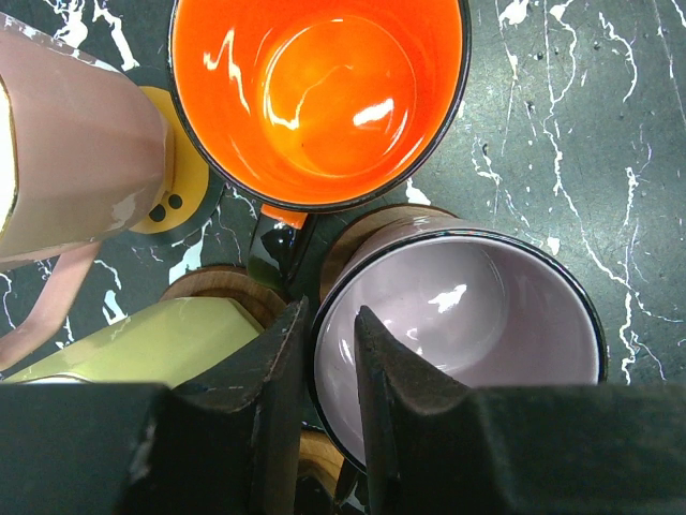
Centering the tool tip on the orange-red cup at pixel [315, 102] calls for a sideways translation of 8 mm to the left.
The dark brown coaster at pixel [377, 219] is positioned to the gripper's right.
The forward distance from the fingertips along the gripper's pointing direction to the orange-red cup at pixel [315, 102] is 102 mm.
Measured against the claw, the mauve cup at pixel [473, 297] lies right.
